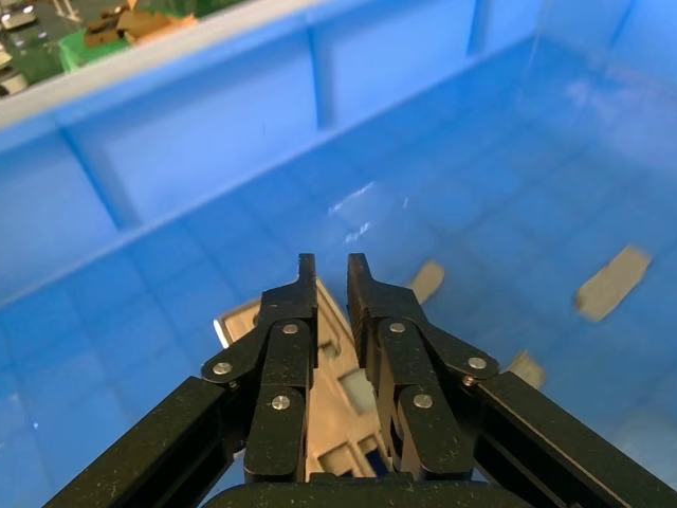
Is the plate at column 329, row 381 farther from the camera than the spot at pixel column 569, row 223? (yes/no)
no
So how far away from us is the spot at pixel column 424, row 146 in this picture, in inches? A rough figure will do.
approx. 10in
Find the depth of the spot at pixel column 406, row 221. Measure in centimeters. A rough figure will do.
approx. 22cm
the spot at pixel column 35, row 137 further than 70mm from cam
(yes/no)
yes
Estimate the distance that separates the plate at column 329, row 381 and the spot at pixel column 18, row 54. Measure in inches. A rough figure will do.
approx. 107in
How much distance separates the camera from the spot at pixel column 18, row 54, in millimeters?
approx. 2128mm
